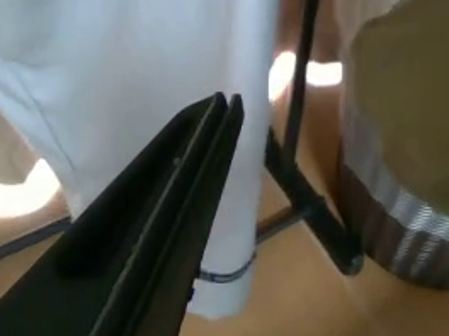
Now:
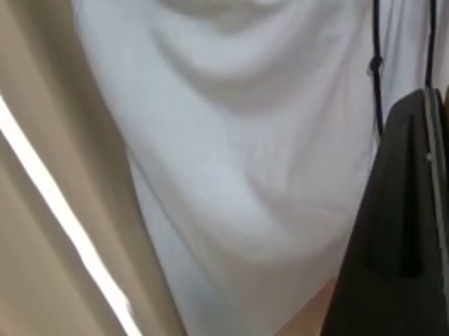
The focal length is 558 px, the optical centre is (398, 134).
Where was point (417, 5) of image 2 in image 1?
out of view
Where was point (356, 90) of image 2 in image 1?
out of view
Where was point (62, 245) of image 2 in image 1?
out of view
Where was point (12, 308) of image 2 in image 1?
out of view
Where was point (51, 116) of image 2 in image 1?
out of view
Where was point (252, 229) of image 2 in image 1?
out of view
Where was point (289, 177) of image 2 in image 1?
out of view
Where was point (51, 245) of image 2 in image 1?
out of view
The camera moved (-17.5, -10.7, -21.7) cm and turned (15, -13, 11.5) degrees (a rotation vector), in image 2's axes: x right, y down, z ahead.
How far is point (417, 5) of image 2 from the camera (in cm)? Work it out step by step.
Match in image 1: out of view, so can't triangulate
Depth by eye ≈ 39.0 cm
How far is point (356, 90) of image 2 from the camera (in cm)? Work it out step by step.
Match in image 1: out of view, so can't triangulate
Depth by eye ≈ 44.1 cm
